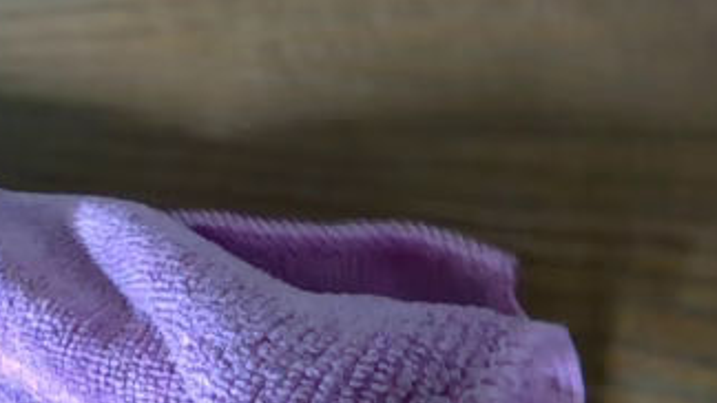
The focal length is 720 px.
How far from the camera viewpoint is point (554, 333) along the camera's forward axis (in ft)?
0.443

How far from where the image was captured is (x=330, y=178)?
0.156 meters

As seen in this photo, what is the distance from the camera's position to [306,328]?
93mm

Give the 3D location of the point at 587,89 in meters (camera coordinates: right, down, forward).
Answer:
(0.041, -0.020, 0.141)

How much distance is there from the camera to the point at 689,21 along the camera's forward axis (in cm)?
13.6

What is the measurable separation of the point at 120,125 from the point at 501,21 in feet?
0.306

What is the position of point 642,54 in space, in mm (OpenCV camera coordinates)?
(50, -26, 138)

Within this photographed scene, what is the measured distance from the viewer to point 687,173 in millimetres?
134

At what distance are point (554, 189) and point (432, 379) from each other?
5.7 cm

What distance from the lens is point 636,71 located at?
0.454ft

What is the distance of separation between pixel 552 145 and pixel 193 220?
0.256ft

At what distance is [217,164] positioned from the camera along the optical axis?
16.6 centimetres

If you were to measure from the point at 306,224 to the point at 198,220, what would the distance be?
1.04 inches

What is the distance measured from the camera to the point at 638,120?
0.137m

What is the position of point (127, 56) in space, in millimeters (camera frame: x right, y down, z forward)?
(-59, -37, 178)

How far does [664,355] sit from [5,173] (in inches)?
6.48

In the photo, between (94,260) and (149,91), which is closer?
(94,260)

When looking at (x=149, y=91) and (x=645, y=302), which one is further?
(x=149, y=91)

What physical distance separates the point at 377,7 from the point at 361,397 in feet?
0.307

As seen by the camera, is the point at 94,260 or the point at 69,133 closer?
the point at 94,260

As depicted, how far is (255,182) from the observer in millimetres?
162
